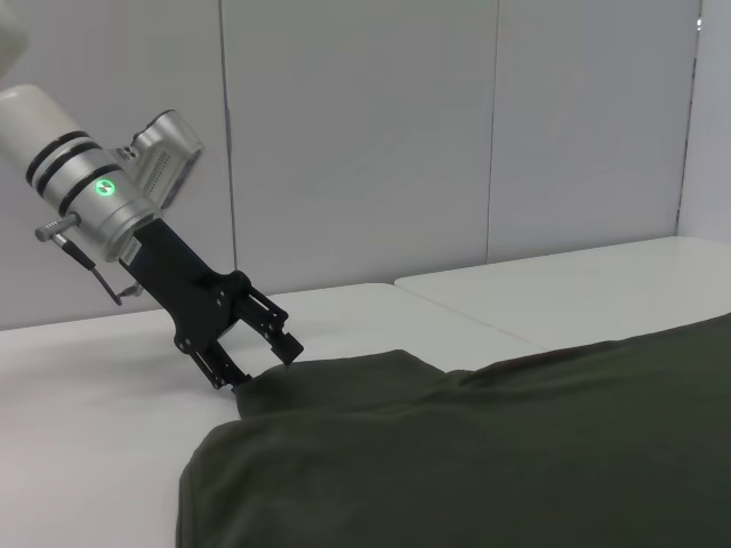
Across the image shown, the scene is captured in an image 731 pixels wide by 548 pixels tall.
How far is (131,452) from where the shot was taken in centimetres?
49.2

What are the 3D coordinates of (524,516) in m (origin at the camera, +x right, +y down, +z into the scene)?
(0.087, 0.138, 0.398)

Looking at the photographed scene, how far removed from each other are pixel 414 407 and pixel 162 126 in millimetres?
316

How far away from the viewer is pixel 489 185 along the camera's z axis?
1023 mm

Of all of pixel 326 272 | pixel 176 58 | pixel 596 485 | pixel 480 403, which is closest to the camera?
pixel 596 485

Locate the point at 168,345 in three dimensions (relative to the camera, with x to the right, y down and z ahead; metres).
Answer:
(-0.208, 0.071, 0.707)

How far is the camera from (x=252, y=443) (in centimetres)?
47.4

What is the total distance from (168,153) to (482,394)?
332 mm

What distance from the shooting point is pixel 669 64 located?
1125mm

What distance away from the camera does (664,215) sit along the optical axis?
120.6 centimetres

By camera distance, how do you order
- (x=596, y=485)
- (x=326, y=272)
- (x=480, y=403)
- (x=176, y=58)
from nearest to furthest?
(x=596, y=485) → (x=480, y=403) → (x=176, y=58) → (x=326, y=272)

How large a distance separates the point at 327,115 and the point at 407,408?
47.1 cm

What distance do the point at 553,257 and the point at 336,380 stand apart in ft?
1.953

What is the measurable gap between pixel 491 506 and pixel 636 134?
0.886m

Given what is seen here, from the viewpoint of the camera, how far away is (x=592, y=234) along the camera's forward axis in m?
1.145

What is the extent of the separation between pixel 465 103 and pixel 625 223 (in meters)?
0.390

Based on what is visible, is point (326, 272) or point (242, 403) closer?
point (242, 403)

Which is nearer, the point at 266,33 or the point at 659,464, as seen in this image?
the point at 659,464

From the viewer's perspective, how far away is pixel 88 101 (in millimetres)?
747

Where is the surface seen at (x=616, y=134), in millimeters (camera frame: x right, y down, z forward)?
(389, -225, 1111)

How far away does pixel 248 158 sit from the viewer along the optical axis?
2.762ft

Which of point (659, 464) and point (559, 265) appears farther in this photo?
point (559, 265)

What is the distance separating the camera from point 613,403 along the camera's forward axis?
1.794 feet
